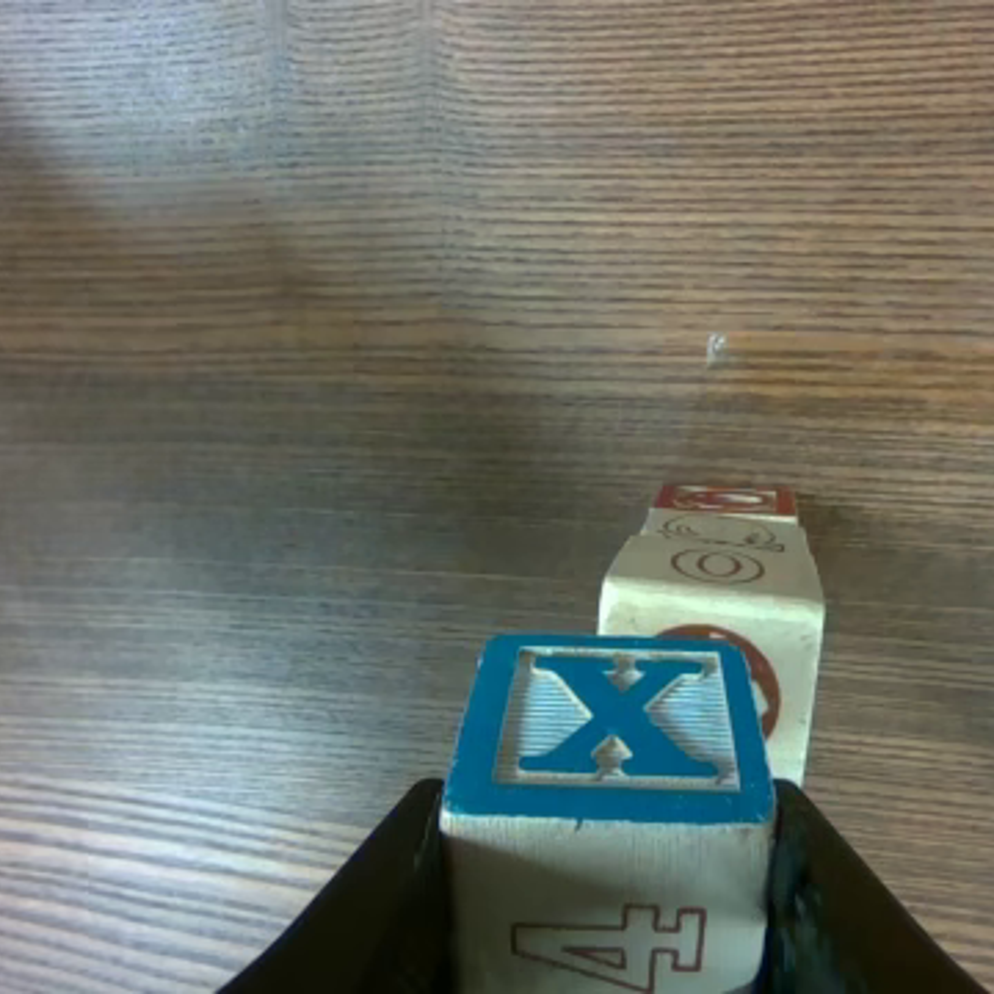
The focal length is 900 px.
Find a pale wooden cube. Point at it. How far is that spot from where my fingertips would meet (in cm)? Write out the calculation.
Where the fingertips would meet: pixel (607, 824), depth ≈ 9.5 cm
Pale wooden cube: pixel (608, 782), depth ≈ 8.1 cm
Forward = object depth - fingertip depth = 8.1 - 9.5 = -1.4 cm
Right of the fingertips ≈ 0.0 cm
Down from the fingertips ≈ -0.9 cm
Straight-line distance = sqrt(forward^2 + right^2 + down^2) = sqrt((-1.4)^2 + 0.0^2 + (-0.9)^2) = 1.7 cm
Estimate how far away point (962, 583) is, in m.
0.204
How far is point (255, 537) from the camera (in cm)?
23.2
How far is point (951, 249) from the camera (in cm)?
19.1
